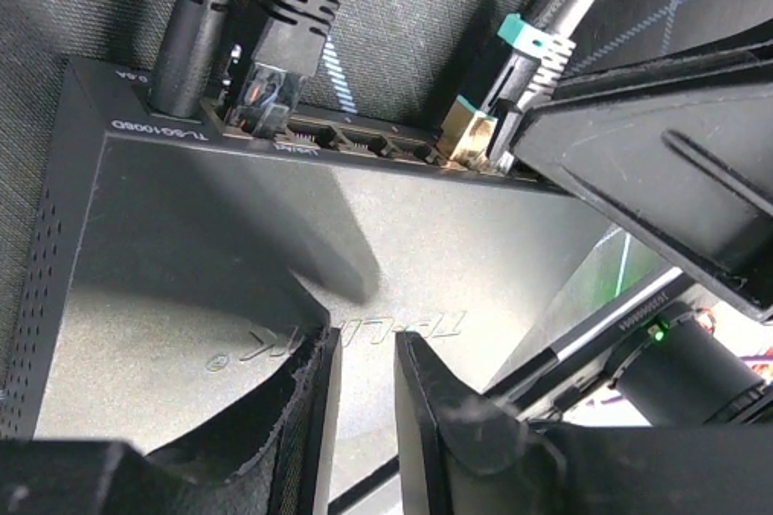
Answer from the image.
Input: How far are the gripper fingertips from the teal-collared connector located at (479, 121)?
Output: 6 cm.
Input: L/R offset to the ribbed black connector located at (288, 47) from the tips?
Output: Left: 1 cm.
Input: Under 10 cm from my fingertips to the switch box located at (220, 261)?
Output: Yes.
